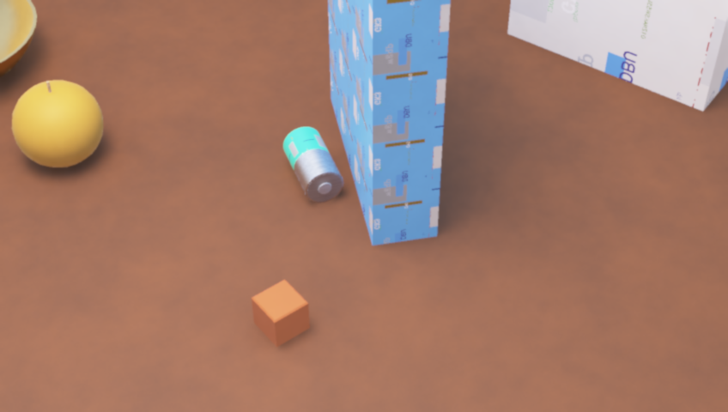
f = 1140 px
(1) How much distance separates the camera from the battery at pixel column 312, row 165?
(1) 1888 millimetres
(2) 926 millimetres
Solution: 2
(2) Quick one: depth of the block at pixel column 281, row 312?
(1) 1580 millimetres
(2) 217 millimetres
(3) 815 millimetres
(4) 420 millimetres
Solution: 3
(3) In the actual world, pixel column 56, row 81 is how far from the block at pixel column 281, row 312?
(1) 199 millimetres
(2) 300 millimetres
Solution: 2
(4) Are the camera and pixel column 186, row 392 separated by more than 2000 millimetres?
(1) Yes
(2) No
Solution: 2
